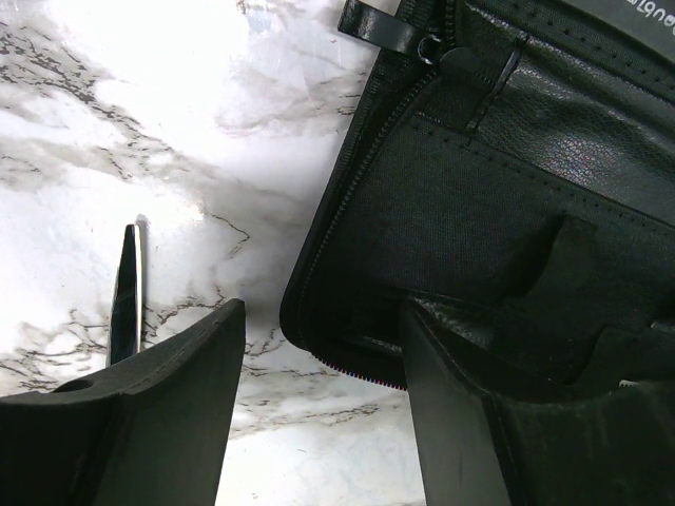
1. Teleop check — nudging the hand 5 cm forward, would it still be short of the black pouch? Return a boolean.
False
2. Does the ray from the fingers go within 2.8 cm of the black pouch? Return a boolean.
False
